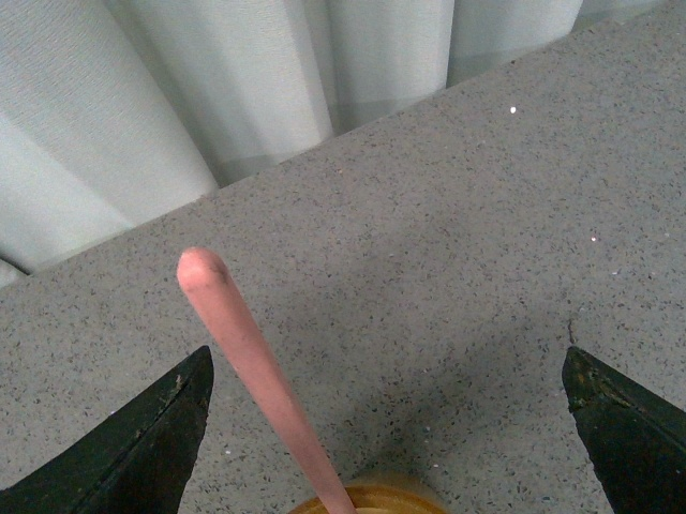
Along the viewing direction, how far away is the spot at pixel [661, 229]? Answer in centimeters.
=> The spot at pixel [661, 229] lies at roughly 28.6 centimeters from the camera.
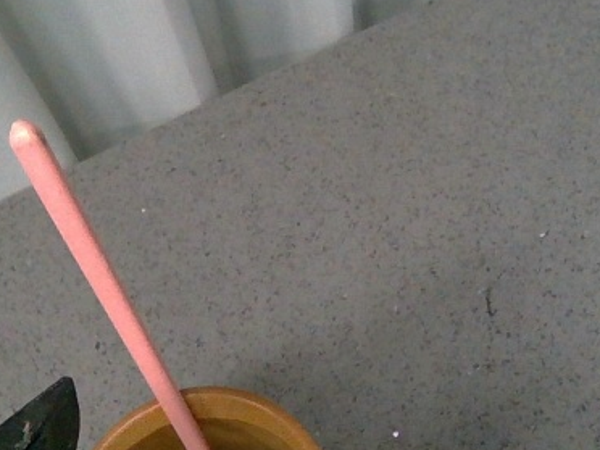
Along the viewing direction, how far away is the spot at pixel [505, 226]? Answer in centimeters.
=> The spot at pixel [505, 226] lies at roughly 36.6 centimeters from the camera.
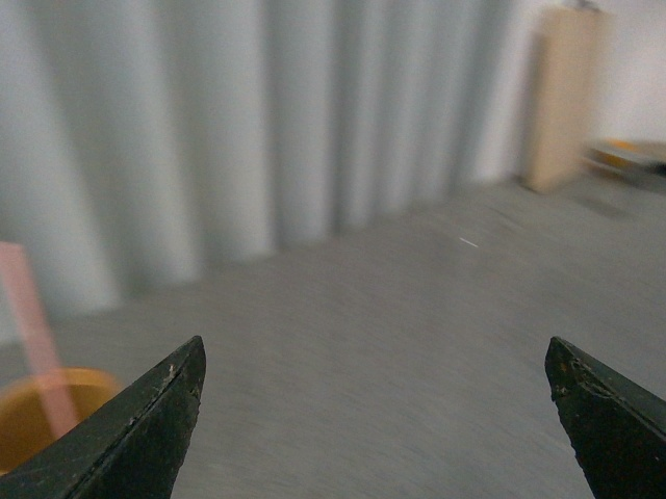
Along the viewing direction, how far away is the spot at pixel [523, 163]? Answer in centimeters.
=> The spot at pixel [523, 163] lies at roughly 104.6 centimeters from the camera.
